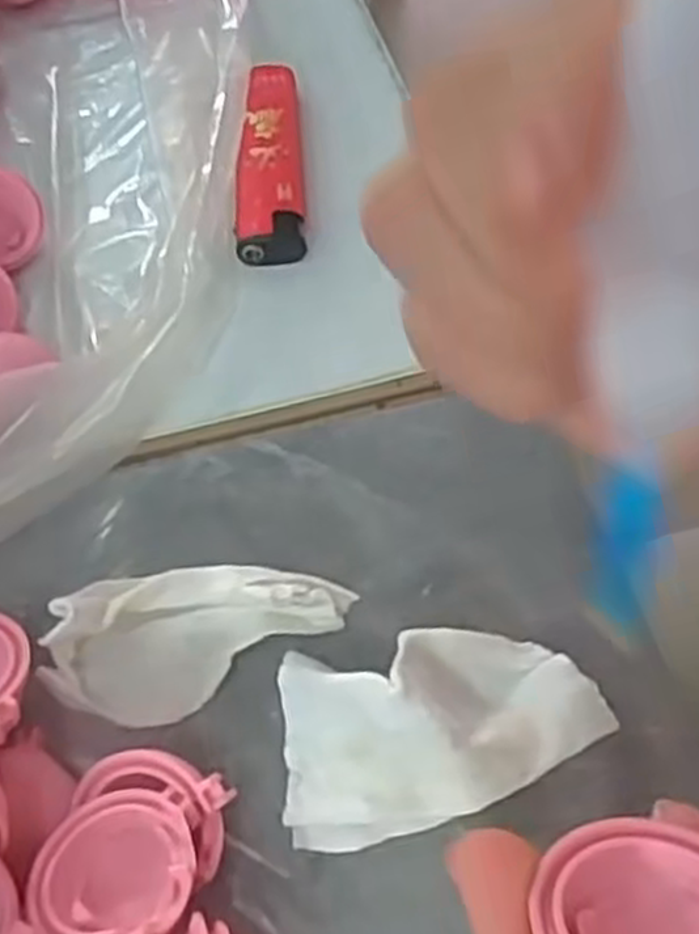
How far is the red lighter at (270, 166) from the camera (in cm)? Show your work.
Edges: (272, 64), (272, 268)
Actual size: about 6.1 cm
Apparent size = 268 - 64 = 204 px
Focal length: about 1020 px
Distance = focal length * actual size / apparent size = 1020 * 6.1 / 204 = 30.5 cm
